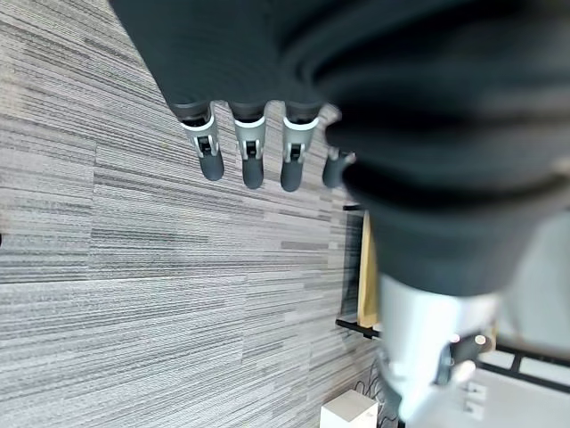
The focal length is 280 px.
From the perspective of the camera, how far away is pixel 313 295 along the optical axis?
106.1cm

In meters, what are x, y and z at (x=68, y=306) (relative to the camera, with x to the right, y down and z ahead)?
(-0.415, 0.140, 0.514)

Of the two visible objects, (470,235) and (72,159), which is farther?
(72,159)

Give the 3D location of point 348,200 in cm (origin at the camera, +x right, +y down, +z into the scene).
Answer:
(24.4, -13.0, 119.5)

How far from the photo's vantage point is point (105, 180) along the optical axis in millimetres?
539

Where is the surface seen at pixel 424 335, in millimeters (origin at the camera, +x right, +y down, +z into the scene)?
(49, 39, 103)

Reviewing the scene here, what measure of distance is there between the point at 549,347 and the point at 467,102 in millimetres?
1303

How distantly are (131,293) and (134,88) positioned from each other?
42.4 cm

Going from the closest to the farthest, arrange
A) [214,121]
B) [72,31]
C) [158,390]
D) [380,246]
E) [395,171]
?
[395,171] → [380,246] → [214,121] → [72,31] → [158,390]

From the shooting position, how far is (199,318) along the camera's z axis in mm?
722

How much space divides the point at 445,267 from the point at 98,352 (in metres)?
0.686

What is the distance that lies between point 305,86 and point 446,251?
0.053m

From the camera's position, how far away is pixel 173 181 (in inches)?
25.14

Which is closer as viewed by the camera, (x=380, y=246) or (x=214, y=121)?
(x=380, y=246)

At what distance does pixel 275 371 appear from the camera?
93.4cm

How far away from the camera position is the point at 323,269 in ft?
3.592

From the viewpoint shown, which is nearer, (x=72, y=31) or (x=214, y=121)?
(x=214, y=121)

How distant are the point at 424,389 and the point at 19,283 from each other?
616 millimetres

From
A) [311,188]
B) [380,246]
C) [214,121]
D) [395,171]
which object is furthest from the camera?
[311,188]

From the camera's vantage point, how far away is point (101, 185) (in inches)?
21.09

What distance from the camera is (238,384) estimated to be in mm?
827

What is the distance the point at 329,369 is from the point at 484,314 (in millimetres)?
1213

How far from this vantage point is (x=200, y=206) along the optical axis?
697 millimetres
